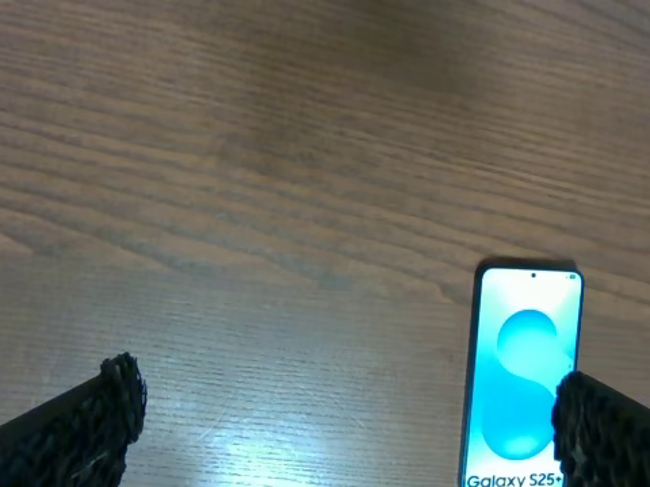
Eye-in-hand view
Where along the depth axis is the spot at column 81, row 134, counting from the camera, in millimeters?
253 mm.
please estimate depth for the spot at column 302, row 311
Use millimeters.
272 mm.
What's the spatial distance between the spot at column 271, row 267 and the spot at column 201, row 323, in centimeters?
5.3 cm.
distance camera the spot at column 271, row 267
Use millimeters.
269 mm.
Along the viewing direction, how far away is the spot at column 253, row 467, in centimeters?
27.3 cm.
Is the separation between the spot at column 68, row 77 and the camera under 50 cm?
Yep.
